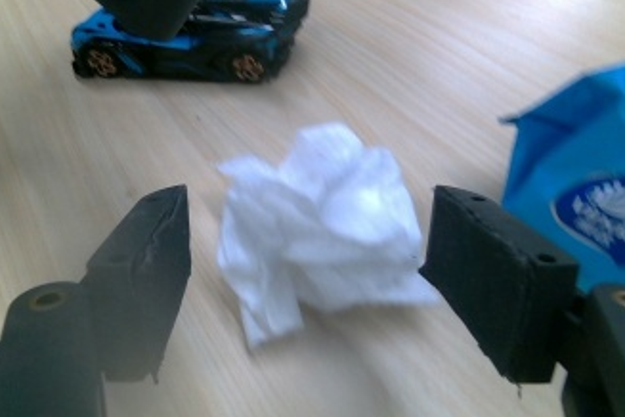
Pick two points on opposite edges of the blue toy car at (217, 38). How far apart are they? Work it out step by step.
Actual size: about 13.9 cm
Edge pixels: (73, 64), (300, 24)
Apparent size = sqrt((300 - 73)^2 + (64 - 24)^2) = 230 px
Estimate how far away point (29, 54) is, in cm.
27.8
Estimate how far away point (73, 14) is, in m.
0.311
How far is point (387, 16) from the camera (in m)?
0.285
